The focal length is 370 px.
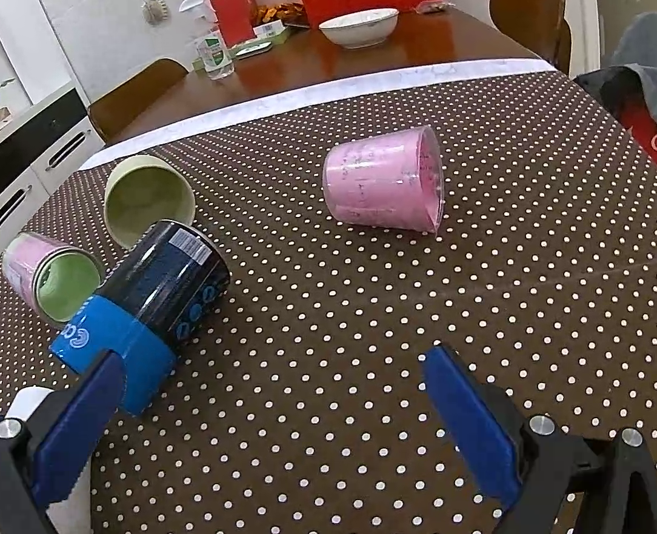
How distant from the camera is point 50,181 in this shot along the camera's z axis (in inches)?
45.17

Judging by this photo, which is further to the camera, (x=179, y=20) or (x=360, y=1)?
(x=179, y=20)

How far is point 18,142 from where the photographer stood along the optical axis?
98.2 cm

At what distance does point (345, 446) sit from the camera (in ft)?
0.530

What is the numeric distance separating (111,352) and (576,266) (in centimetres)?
23.8

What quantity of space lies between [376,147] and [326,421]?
0.158 meters

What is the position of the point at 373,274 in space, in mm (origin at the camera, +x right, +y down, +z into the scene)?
(28, 5, 234)

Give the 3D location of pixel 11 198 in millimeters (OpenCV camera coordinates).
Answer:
(-1124, -233, 968)

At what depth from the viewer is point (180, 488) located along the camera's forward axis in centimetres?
15.7

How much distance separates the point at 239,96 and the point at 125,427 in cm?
56.7

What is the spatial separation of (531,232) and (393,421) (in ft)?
0.491

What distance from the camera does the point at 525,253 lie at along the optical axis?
212 millimetres

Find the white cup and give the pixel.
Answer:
(70, 513)

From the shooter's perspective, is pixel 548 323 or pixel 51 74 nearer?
pixel 548 323

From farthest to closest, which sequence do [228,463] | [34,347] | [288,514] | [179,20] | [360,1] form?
[179,20]
[360,1]
[34,347]
[228,463]
[288,514]

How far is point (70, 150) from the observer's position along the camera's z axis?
1.250 metres

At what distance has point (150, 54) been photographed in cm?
118.5

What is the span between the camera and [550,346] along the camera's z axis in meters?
0.167
